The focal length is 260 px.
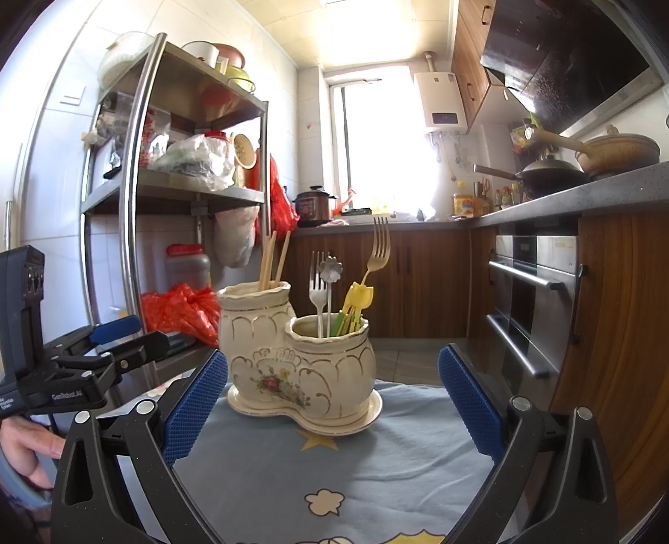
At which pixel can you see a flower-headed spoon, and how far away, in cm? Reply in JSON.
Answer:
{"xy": [331, 270], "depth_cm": 30.0}

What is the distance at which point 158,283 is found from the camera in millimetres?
832

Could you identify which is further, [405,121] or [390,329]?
[405,121]

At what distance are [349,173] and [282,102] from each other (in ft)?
2.745

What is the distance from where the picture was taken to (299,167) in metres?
2.053

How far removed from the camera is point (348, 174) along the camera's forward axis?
214.1 cm

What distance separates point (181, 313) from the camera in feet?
1.967

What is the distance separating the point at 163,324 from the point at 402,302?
1280 mm

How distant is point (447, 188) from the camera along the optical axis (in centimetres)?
183.0

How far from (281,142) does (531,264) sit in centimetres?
178.9

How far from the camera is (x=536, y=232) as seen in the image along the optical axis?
536 mm

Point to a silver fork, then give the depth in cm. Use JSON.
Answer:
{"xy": [318, 294], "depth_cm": 29.6}

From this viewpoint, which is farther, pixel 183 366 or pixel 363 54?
pixel 363 54

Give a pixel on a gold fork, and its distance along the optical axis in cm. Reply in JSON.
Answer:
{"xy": [379, 246], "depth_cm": 29.2}

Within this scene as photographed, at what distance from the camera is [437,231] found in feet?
4.626

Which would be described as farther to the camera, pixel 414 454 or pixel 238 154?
pixel 238 154

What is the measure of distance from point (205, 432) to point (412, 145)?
2.182 meters

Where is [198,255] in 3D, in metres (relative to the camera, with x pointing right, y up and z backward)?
(-0.486, 0.061, -0.858)

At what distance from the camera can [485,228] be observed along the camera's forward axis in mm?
1038

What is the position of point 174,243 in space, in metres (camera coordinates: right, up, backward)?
(-0.634, 0.114, -0.903)
